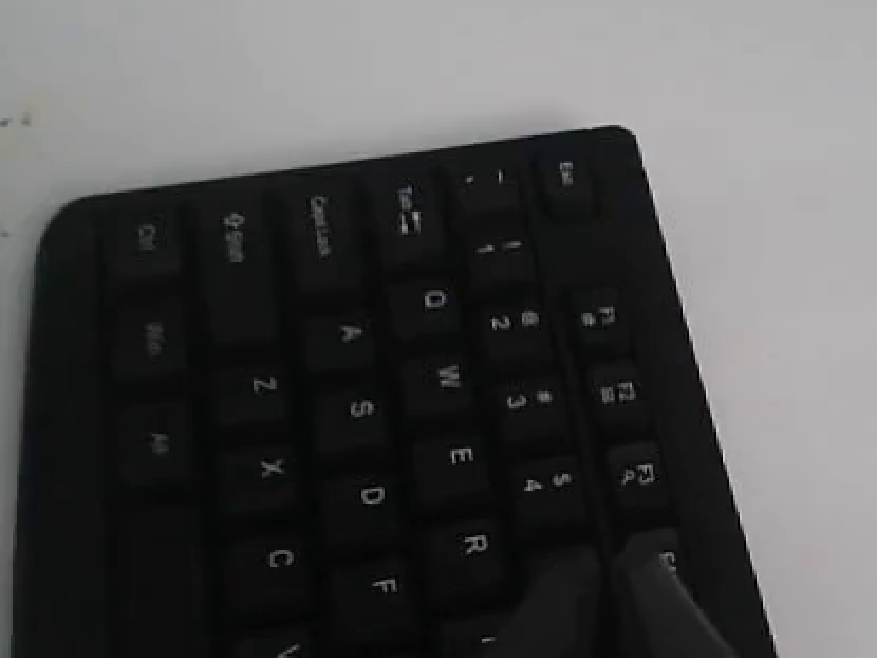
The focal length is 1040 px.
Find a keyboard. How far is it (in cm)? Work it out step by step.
Pixel: (341, 394)
Endpoints: (16, 591), (706, 404)
Apparent span = √((706 − 16)² + (591 − 404)²) = 715 px
Real span ≈ 14.5 cm
Depth = focal length × real span / apparent span = 1040 × 14.5 / 715 = 21.1 cm
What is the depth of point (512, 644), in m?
0.09
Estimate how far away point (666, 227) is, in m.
0.27
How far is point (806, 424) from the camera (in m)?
0.25
